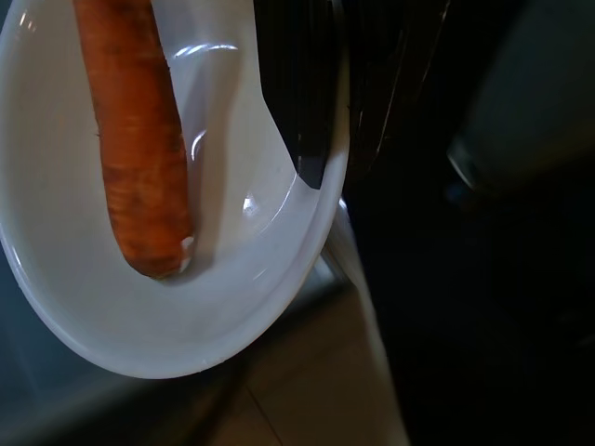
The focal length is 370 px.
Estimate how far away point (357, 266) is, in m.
0.667
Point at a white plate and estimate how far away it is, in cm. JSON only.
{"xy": [137, 325], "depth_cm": 13.1}
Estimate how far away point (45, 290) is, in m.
0.135
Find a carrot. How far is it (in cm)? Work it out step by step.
Pixel: (141, 143)
Edge pixels: (100, 142), (180, 128)
Span in the image = √((180 - 100)² + (142 - 128)²) = 81 px
Actual span ≈ 2.7 cm
Distance from the camera = focal length · actual span / span in the image = 370 · 2.7 / 81 = 12.3 cm
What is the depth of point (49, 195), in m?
0.154
